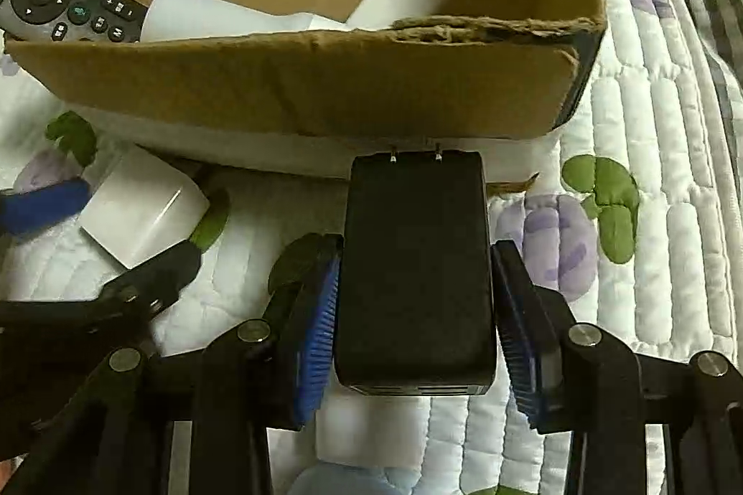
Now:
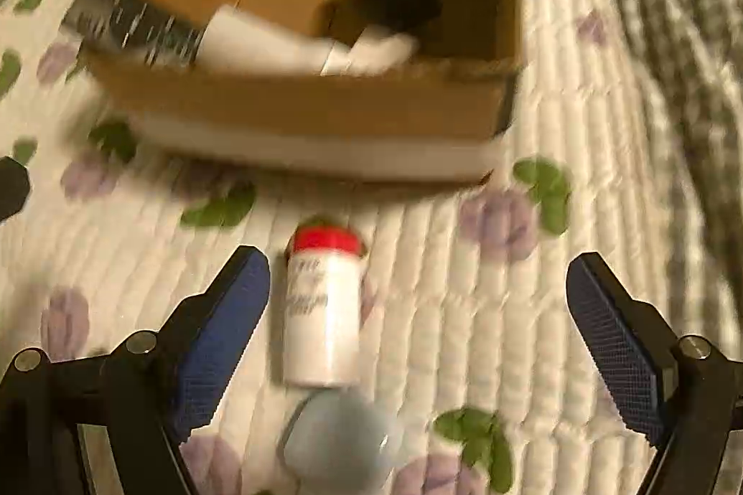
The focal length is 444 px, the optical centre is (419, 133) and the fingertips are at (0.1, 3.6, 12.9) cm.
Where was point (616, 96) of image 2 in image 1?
[687, 79]
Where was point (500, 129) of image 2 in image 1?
[568, 112]
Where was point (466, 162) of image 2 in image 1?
[508, 159]
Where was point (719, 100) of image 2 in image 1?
out of view
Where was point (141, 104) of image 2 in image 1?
[76, 88]
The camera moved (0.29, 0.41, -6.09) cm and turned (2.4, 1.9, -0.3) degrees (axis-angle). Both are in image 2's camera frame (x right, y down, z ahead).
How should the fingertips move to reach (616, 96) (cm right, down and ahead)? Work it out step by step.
Match in image 1: (687, 79)
Lens distortion: too large to triangulate
Estimated depth ≈ 25.3 cm
Right of the camera ≈ 12.1 cm
Down from the camera ≈ -2.3 cm
From the fingertips = (right, down, depth) - fingertips = (12.1, -2.3, 25.3) - (0.1, 3.6, 12.9) = (12.0, -5.9, 12.4) cm
Between the fingers? no
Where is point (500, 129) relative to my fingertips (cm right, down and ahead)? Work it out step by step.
Match in image 1: (568, 112)
Lens distortion: small
Without the rotation = (568, 112) rotated by (-2.4, -1.9, 0.3) degrees = (552, 131)
Shift in x = 552 - 500 = 52 px
Pixels from centre = 552 - 419 = 133 px
Depth = (focal length × move right - pixels from centre × move ahead) / shift = (444 × 0.29 - 133 × (-6.09)) / 52 = (128.76 - (-809.97)) / 52 = 938.73 / 52 = 18.1 cm
Right of the camera = (x - centre x) × depth / focal length = (500 - 419) × 18.1 / 444 = 3.3 cm
Down from the camera = (y - centre y) × depth / focal length = (129 - 133) × 18.1 / 444 = -0.2 cm
From the fingertips = (right, down, depth) - fingertips = (3.3, -0.2, 18.1) - (0.1, 3.6, 12.9) = (3.2, -3.8, 5.2) cm
Between the fingers? no
